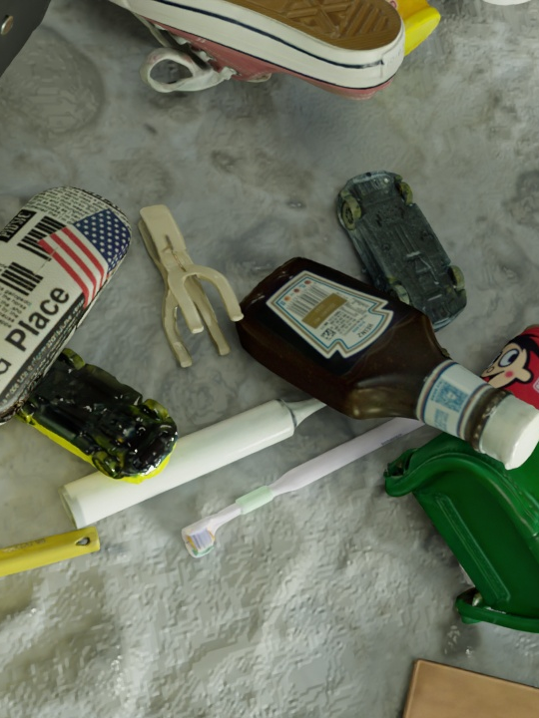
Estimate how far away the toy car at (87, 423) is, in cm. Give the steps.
Edges: (40, 379), (167, 461)
True span ≈ 8.5 cm
Apparent span = √((167 − 40)² + (461 − 379)²) = 151 px
Focal length ≈ 920 px
Depth = focal length × true span ÷ apparent span = 920 × 8.5 ÷ 151 = 51.8 cm
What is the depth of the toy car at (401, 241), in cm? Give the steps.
Edges: (354, 176), (445, 326)
True span ≈ 12.0 cm
Apparent span = √((445 − 354)² + (326 − 176)²) = 175 px
Depth = focal length × true span ÷ apparent span = 920 × 12.0 ÷ 175 = 63.1 cm
